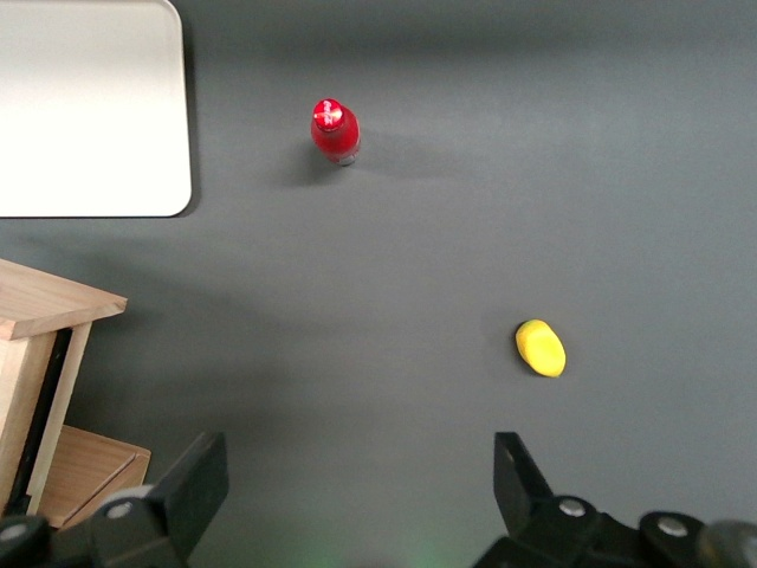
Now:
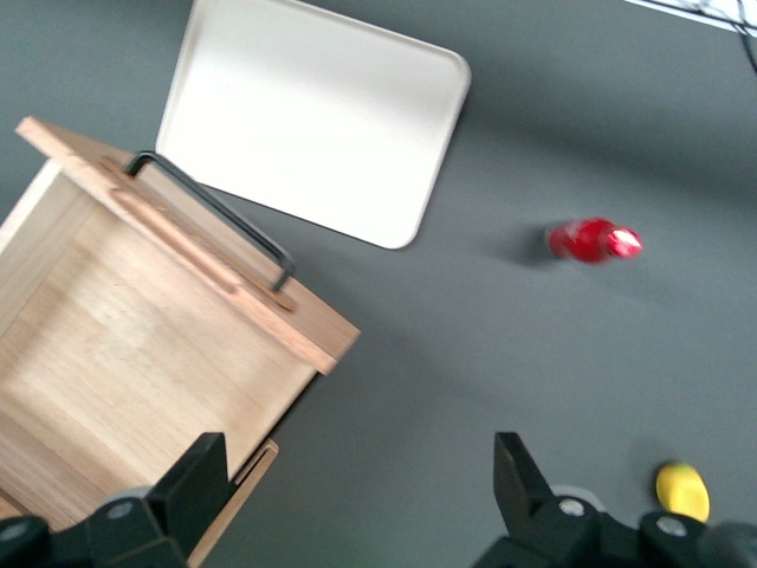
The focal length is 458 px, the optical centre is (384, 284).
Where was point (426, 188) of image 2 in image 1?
[187, 143]
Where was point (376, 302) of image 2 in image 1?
[185, 273]
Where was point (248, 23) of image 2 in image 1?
out of view
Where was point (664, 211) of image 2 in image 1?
[423, 84]
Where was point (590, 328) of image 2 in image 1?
[399, 222]
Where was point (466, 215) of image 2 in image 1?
[237, 156]
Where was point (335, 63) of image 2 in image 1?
[41, 45]
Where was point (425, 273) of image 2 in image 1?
[220, 228]
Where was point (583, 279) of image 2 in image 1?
[374, 178]
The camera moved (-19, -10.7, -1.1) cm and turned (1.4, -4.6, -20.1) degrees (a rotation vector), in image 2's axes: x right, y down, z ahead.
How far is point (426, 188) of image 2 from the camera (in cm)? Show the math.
Match in image 1: (187, 143)
Lens distortion: small
Without the rotation = (187, 143) rotated by (-1.4, 4.6, 20.1) degrees = (286, 108)
Shift in x = 286 − 426 = -140 px
Pixels from centre = 286 − 384 = -98 px
Depth = (focal length × move right − pixels from centre × move ahead) ÷ shift = (458 × (-19) − (-98) × (-1.1)) ÷ (-140) = (-8702 − 107.8) ÷ (-140) = -8809.8 ÷ (-140) = 62.9 cm
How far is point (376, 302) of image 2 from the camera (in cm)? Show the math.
Match in image 1: (185, 273)
Lens distortion: small
Without the rotation = (185, 273) rotated by (-1.4, 4.6, 20.1) degrees = (240, 225)
Shift in x = 240 − 376 = -136 px
Pixels from centre = 240 − 384 = -144 px
Depth = (focal length × move right − pixels from centre × move ahead) ÷ shift = (458 × (-19) − (-144) × (-1.1)) ÷ (-136) = (-8702 − 158.4) ÷ (-136) = -8860.4 ÷ (-136) = 65.1 cm
